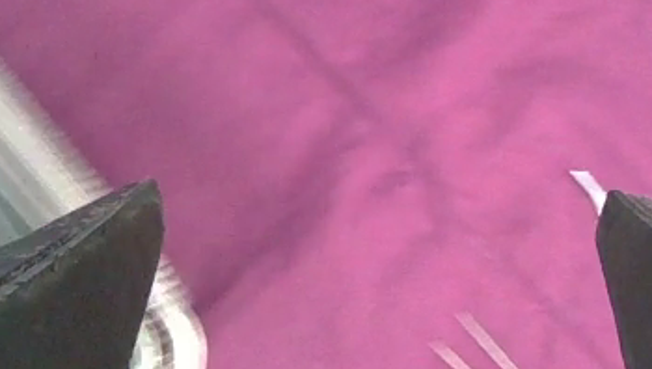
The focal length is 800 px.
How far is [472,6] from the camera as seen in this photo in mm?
360

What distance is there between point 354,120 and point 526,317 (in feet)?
0.39

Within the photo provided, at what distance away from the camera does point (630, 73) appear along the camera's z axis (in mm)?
366

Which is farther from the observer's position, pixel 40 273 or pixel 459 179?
pixel 459 179

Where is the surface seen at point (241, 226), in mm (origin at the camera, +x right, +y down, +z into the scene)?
(-36, 18, 357)

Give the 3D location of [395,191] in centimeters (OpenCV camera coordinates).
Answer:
(3.2, 0.2, 36.0)

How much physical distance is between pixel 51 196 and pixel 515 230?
198mm

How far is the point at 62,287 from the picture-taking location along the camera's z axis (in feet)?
0.37

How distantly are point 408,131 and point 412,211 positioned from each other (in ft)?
0.12

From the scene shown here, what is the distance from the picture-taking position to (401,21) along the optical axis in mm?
359

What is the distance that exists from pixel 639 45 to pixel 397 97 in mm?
120

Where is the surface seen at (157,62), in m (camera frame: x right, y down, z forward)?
(-0.073, -0.054, 0.353)

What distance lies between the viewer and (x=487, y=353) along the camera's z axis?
365 millimetres

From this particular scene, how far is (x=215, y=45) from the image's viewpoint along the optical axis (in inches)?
13.94

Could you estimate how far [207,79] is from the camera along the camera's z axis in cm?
35.4

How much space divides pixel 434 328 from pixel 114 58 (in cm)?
18.5

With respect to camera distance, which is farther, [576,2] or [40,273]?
[576,2]

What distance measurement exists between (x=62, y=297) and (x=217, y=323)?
0.25m

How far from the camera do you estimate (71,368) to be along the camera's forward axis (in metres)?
0.12

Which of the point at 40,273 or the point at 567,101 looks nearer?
the point at 40,273

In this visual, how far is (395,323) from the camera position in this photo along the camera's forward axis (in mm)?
362
